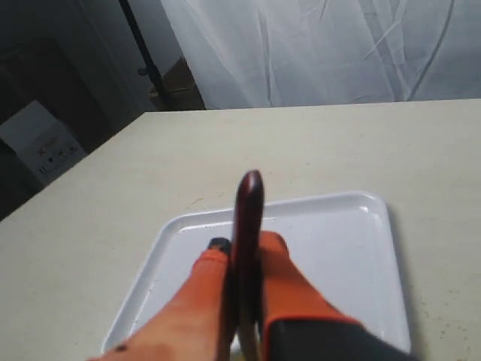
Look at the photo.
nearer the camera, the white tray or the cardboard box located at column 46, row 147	The white tray.
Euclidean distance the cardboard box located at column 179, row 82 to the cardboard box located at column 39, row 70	881 millimeters.
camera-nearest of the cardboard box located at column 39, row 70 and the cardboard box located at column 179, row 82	The cardboard box located at column 179, row 82.
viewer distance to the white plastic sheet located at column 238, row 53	783 millimeters.
